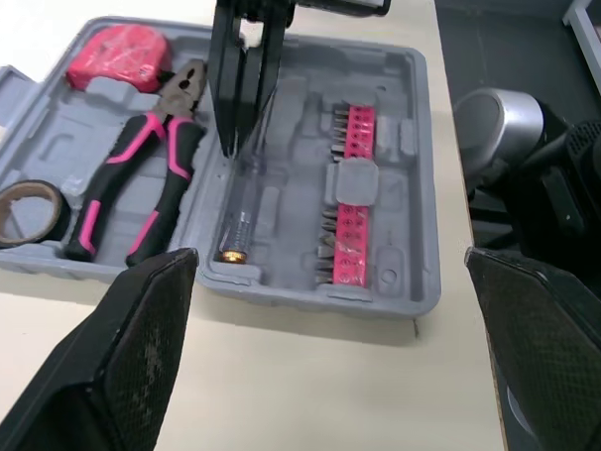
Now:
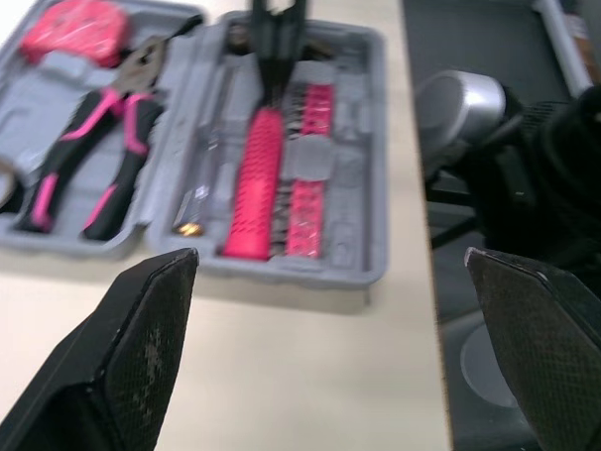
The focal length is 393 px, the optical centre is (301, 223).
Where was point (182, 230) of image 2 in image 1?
[227, 256]
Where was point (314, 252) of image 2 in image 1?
[361, 279]
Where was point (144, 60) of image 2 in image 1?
[184, 84]
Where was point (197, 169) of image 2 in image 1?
[240, 194]
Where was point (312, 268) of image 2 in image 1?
[360, 296]
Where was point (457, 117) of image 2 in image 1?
[496, 136]
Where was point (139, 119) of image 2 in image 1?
[181, 143]
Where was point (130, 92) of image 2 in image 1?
[171, 116]
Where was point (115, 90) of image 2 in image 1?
[157, 114]
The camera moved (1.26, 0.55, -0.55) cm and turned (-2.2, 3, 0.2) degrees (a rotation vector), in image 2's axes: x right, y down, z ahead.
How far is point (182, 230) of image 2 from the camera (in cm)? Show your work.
Match in image 1: (227, 256)
Lens distortion: small
Without the rotation = (227, 256) rotated by (2.2, -3, -0.2) degrees = (206, 241)
Shift in x = 206 - 182 = 24 px
Pixels from centre = 206 - 301 = -95 px
Depth = (focal length * move right - pixels from centre * move ahead) / shift = (393 * 1.26 - (-95) * (-0.55)) / 24 = (495.18 - 52.25) / 24 = 442.93 / 24 = 18.5 cm
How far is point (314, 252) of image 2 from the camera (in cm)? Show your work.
Match in image 1: (361, 279)
Lens distortion: small
Without the rotation = (361, 279) rotated by (2.2, -3, -0.2) degrees = (340, 263)
Shift in x = 340 - 314 = 26 px
Pixels from centre = 340 - 301 = 39 px
Depth = (focal length * move right - pixels from centre * move ahead) / shift = (393 * 1.26 - 39 * (-0.55)) / 26 = (495.18 - (-21.45)) / 26 = 516.63 / 26 = 19.9 cm
